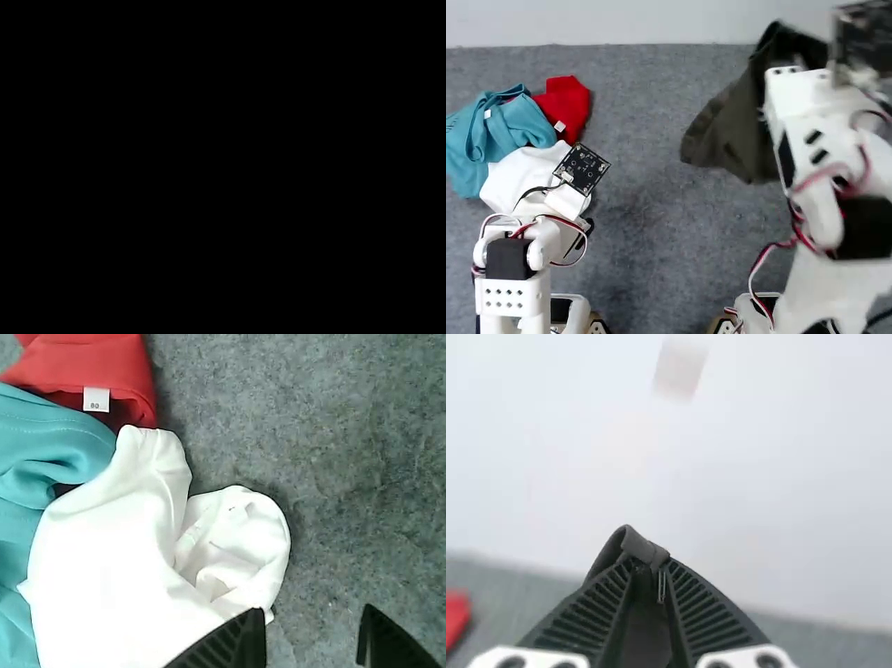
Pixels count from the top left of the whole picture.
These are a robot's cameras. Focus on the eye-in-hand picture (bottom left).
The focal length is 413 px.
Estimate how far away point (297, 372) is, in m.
0.221
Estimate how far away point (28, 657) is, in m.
0.252
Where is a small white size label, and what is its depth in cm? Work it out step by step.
Location: (95, 398)
Opposite edges: (82, 399), (109, 400)
Apparent size = √((109 - 82)² + (400 - 399)²) = 27 px
Physical size ≈ 1.4 cm
Distance = focal length × physical size / apparent size = 413 × 1.4 / 27 = 21.4 cm
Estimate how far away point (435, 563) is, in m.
0.213
